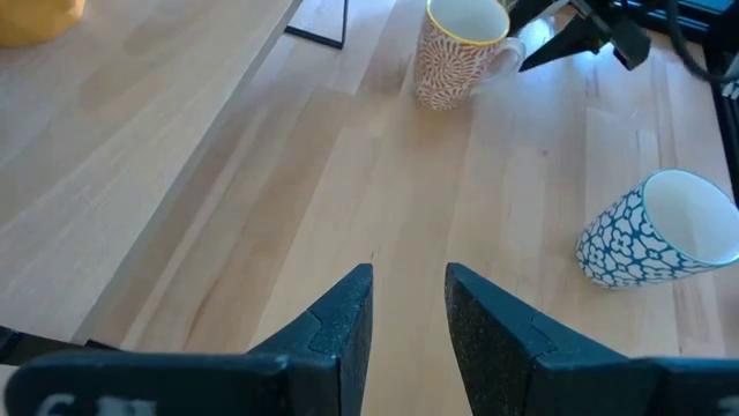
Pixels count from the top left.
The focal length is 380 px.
The horizontal offset in the image from the tool tip to the grey-patterned mug at (663,237) is 0.208 m to the right.
For the fingertips to be even with the grey-patterned mug at (663,237), the arm must advance 0.159 m.
